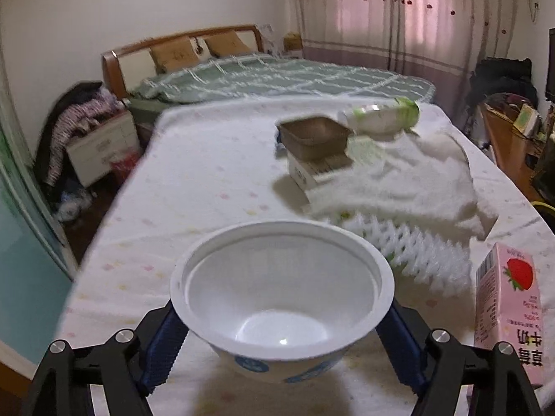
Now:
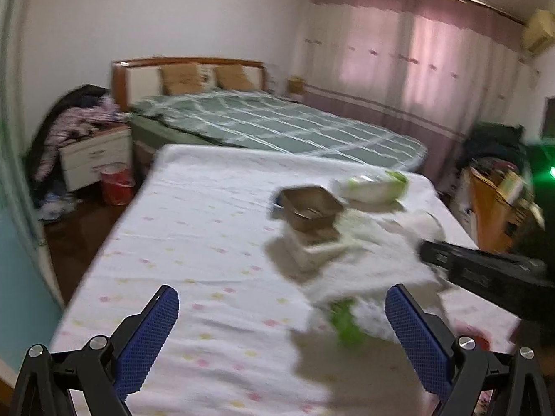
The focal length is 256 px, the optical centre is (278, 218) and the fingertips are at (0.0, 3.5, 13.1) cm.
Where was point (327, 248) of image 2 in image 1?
[338, 174]
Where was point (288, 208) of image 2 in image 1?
[290, 139]
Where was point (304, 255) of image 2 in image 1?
[314, 184]
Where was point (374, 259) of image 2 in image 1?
[391, 180]
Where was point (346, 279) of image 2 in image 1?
[362, 200]
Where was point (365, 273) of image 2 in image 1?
[382, 193]
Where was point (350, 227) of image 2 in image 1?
[362, 153]
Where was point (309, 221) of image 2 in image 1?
[314, 149]
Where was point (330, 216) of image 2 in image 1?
[336, 141]
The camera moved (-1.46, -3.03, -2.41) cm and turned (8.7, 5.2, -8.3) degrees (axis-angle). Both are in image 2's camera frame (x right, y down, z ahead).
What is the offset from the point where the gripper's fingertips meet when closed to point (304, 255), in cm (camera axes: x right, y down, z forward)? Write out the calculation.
In image 1: (314, 184)
Lens distortion: small
With the camera's turn undone = (314, 184) rotated by (-8.7, -5.2, 8.3) degrees = (292, 227)
Parallax in y = 227 - 255 = -28 px
Pixels from centre = 227 - 218 = 9 px
Depth = (focal length · move down - pixels from centre · move ahead) / parallax = (256 · (-3.03) - 9 · (-2.41)) / (-28) = (-775.68 - (-21.69)) / (-28) = -753.99 / (-28) = 26.9 cm
Right of the camera = (x - centre x) · depth / focal length = (304 - 278) · 26.9 / 256 = 2.7 cm
Down from the camera = (y - centre y) · depth / focal length = (255 - 218) · 26.9 / 256 = 3.9 cm
From the fingertips = (right, down, depth) - fingertips = (2.7, 3.9, 26.9) - (0.0, 3.5, 13.1) = (2.7, 0.4, 13.8) cm
Between the fingers? no
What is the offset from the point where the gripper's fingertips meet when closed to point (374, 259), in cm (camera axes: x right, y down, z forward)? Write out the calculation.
In image 1: (391, 180)
Lens distortion: too large to triangulate
Estimated depth ≈ 21.8 cm
Right of the camera ≈ 8.6 cm
Down from the camera ≈ 3.7 cm
From the fingertips = (right, down, depth) - fingertips = (8.6, 3.7, 21.8) - (0.0, 3.5, 13.1) = (8.6, 0.2, 8.7) cm
Between the fingers? no
